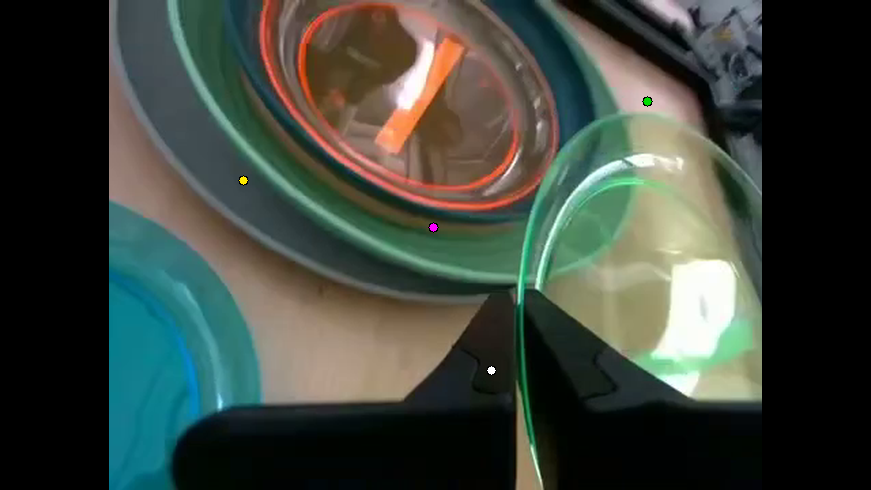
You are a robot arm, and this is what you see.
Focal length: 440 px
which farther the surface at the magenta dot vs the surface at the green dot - The surface at the green dot.
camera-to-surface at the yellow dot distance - 17 centimeters.
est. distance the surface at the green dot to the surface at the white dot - 40 centimeters.
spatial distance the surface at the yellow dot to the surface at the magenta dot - 8 centimeters.
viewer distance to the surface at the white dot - 7 centimeters.
